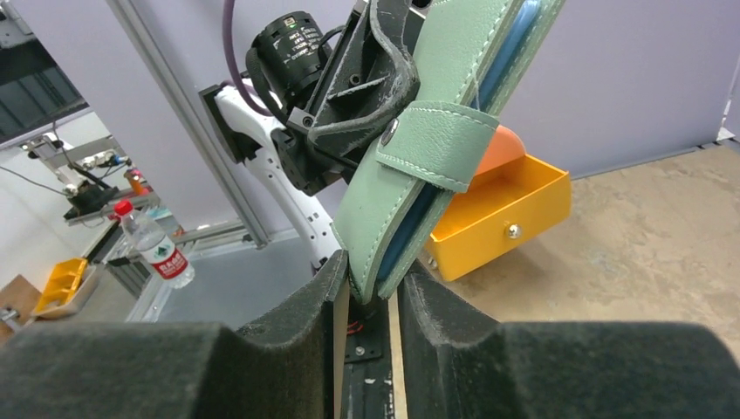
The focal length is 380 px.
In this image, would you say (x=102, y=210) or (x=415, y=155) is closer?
(x=415, y=155)

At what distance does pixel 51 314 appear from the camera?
235.2cm

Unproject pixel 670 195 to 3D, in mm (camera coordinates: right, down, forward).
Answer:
(531, -36, 677)

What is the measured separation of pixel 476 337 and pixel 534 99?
779mm

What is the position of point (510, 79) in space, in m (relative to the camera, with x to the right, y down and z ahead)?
(0.036, -0.036, 0.100)

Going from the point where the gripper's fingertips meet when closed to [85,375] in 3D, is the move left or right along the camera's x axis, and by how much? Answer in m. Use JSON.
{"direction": "left", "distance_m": 0.023}

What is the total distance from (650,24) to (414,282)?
32.14 inches

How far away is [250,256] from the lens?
900mm

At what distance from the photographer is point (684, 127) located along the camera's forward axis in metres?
0.79

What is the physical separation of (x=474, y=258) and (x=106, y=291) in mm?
2837

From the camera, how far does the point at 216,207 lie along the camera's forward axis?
1046mm

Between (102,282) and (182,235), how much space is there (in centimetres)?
209.1

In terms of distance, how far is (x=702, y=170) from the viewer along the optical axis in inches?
27.75

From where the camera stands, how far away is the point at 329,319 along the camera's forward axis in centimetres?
9.1

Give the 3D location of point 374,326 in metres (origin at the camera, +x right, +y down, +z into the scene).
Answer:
(-0.004, 0.185, 0.633)

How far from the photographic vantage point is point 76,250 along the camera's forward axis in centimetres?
281.0

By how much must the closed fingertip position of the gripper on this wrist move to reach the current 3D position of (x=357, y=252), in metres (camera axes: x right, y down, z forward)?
(-0.005, -0.003, -0.026)

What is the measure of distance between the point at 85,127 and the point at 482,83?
1323 mm

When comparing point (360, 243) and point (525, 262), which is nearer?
point (360, 243)

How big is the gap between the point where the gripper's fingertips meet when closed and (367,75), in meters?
0.10

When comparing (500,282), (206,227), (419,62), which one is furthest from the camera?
(206,227)

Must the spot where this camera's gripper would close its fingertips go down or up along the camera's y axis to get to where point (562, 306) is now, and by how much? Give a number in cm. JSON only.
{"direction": "down", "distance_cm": 12.2}

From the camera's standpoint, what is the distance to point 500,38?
0.317 feet

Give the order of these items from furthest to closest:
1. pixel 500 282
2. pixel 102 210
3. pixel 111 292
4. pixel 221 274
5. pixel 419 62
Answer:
pixel 111 292 → pixel 102 210 → pixel 221 274 → pixel 500 282 → pixel 419 62

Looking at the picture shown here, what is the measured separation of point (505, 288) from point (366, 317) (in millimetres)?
237

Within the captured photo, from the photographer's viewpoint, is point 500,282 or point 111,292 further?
point 111,292

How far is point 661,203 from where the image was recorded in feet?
2.19
